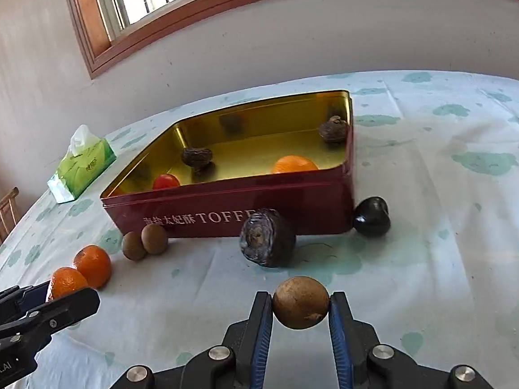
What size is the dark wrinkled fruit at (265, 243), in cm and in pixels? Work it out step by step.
True size ~ 3.4 cm
Edge pixels: (259, 264), (276, 211)
Apparent size = sqrt((276 - 259)**2 + (264 - 211)**2) = 56 px
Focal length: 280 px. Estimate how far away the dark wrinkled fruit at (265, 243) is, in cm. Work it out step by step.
Distance = focal length * true size / apparent size = 280 * 3.4 / 56 = 17.0 cm
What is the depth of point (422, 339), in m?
0.124
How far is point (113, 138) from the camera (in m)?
0.618
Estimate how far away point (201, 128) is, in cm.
33.8
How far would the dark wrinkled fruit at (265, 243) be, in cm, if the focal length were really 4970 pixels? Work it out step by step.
Distance = focal length * true size / apparent size = 4970 * 3.4 / 56 = 301.8 cm
